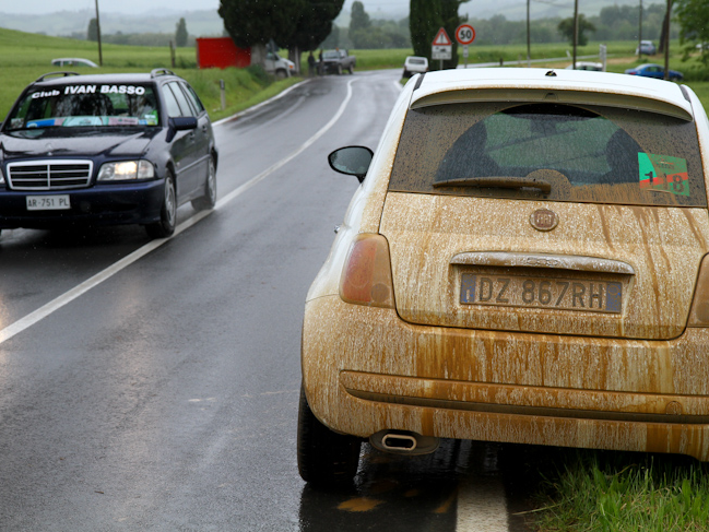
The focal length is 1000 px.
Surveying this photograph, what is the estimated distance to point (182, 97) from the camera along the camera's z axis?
41.2ft

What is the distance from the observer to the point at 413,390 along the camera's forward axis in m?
3.52

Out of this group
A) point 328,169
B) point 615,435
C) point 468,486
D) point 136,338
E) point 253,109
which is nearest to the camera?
point 615,435

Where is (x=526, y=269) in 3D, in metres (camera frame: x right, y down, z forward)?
(0.61, 0.01, 3.54)

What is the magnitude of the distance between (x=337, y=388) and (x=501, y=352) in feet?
1.99

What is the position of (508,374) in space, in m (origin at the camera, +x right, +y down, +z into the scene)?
(0.54, 0.38, 3.48)

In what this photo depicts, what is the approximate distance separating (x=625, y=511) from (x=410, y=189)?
141cm

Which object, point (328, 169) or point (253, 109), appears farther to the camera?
point (253, 109)

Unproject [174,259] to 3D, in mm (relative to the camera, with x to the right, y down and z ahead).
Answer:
(-1708, -62, 9507)

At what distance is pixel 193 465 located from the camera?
4.38 m

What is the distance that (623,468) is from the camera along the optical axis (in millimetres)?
3978

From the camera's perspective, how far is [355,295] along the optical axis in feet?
11.9

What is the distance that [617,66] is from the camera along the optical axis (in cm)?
7846

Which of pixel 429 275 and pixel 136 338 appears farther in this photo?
pixel 136 338

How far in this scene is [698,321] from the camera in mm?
3451

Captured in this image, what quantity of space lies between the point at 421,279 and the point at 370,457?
123 centimetres

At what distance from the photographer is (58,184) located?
32.1 feet

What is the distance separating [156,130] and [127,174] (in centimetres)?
106

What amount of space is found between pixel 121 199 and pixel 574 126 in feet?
22.2

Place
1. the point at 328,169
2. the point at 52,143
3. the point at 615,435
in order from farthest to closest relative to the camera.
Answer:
the point at 328,169, the point at 52,143, the point at 615,435

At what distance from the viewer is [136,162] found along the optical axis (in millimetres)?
10096

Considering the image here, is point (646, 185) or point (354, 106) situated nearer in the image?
point (646, 185)

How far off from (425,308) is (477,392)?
346 millimetres
